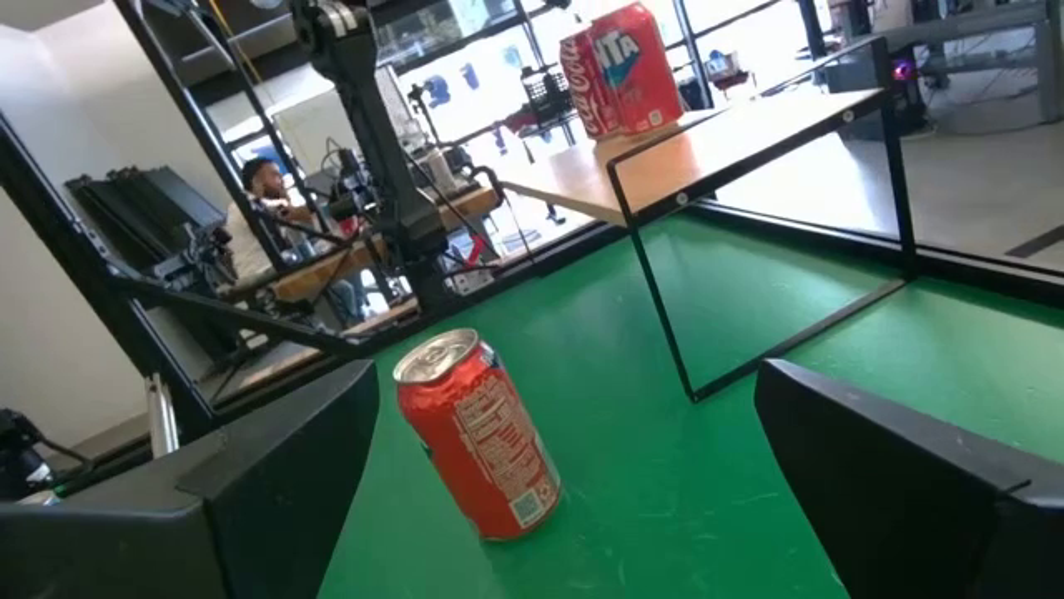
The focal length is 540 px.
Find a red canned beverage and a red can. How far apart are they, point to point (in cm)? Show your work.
Red canned beverage: pixel (459, 401), depth ≈ 30.1 cm
Red can: pixel (592, 99), depth ≈ 60.0 cm
Difference across the image ≈ 30.1 cm
Depth difference = 60.0 − 30.1 = 29.9 cm
Total distance = √(difference across the image² + depth difference²) = √(30.1² + 29.9²) = 42.4 cm
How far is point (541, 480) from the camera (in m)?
0.340
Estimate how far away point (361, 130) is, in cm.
66.1
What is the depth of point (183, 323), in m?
0.796
